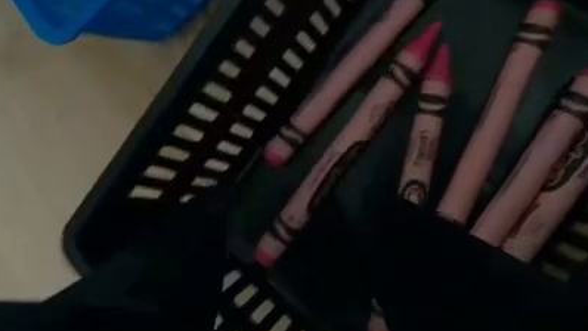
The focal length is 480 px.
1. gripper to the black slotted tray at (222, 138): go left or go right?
Left
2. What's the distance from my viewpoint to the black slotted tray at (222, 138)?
5.6 inches
